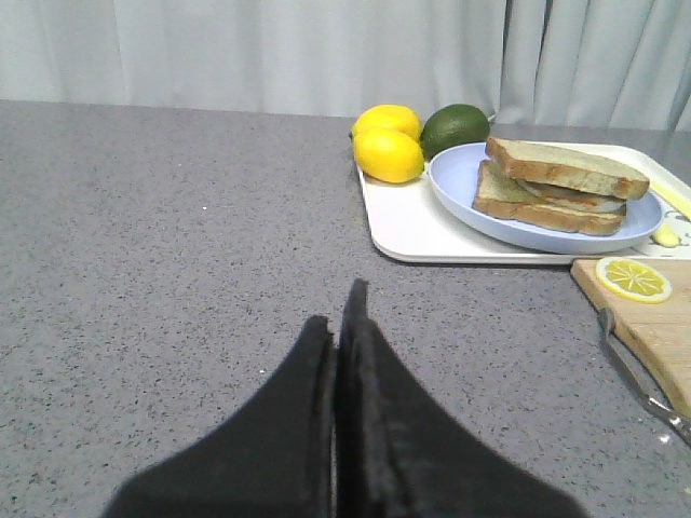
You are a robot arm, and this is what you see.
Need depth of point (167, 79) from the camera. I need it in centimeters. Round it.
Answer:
The camera is 71 cm from point (167, 79).
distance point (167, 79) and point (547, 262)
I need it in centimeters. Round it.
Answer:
About 53 cm.
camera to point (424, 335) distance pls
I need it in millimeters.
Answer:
382 mm, roughly.
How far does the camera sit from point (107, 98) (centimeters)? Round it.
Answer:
Looks like 72 cm.
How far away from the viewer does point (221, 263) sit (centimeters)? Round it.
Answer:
Somewhere near 44 cm.
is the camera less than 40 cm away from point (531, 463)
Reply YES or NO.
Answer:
YES
